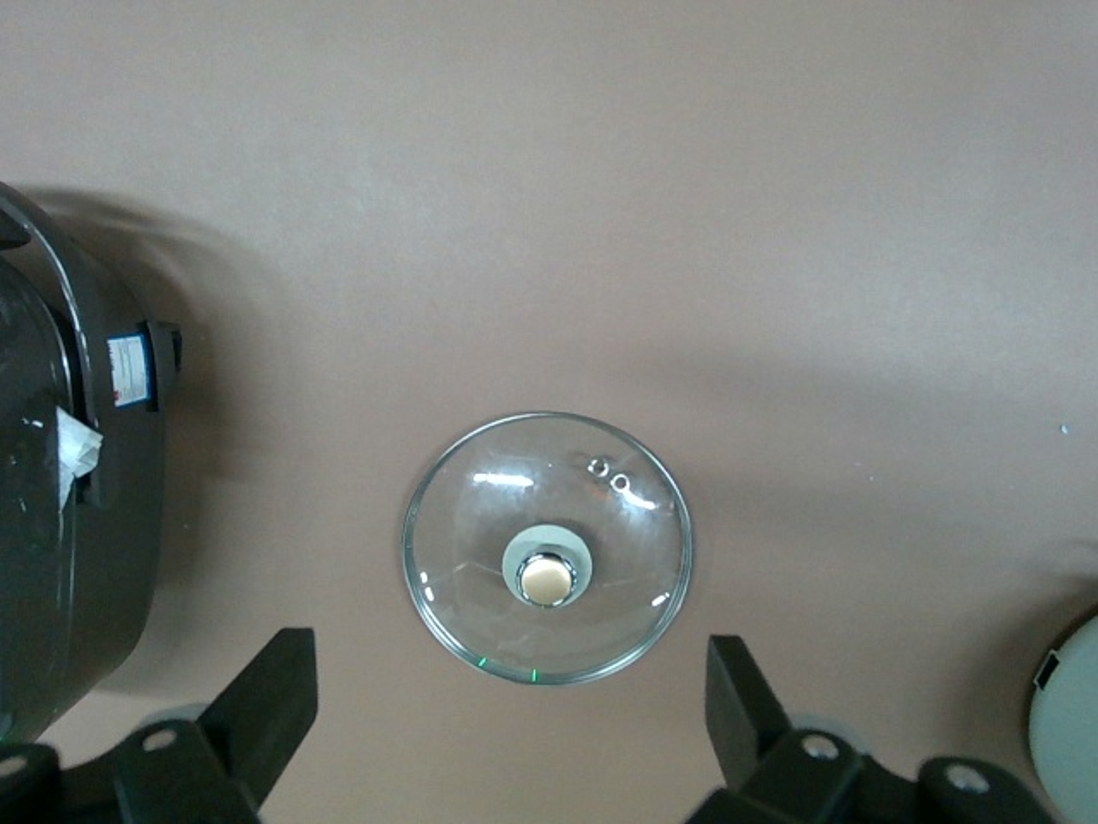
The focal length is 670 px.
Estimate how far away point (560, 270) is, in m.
0.518
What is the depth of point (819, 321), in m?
0.526
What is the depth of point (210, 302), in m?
0.522
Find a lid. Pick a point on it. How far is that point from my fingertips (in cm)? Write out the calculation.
Where the fingertips would meet: pixel (512, 670), depth: about 16.4 cm
Lid: pixel (549, 546), depth: about 51.4 cm
Ahead = object depth - fingertip depth = 51.4 - 16.4 = 35.0 cm
Right of the fingertips: about 0.7 cm
Down from the fingertips: about 3.6 cm
Total distance = sqrt(ahead^2 + right^2 + down^2) = sqrt(35.0^2 + 0.7^2 + 3.6^2) = 35.2 cm
